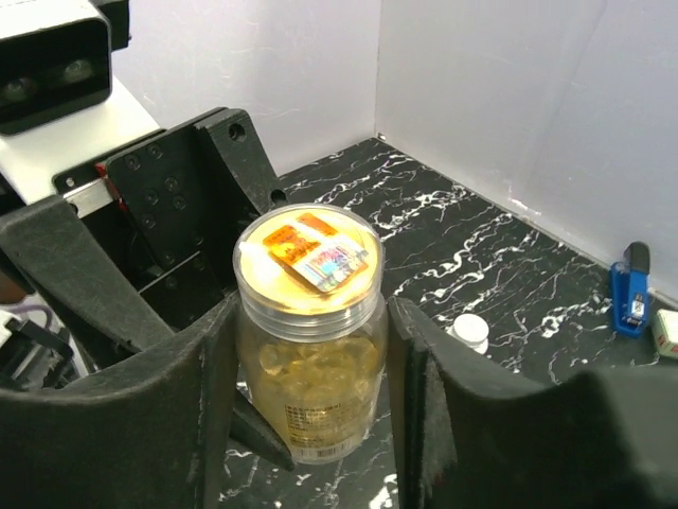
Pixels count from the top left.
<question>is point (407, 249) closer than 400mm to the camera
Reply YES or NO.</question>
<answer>NO.</answer>
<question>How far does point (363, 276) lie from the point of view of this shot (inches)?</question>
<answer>Approximately 4.2in.</answer>
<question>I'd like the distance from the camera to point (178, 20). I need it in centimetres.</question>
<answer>Approximately 61.3cm.</answer>
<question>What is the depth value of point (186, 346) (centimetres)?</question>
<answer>Approximately 9.5cm.</answer>
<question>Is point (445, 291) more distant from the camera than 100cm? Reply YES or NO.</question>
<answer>NO.</answer>
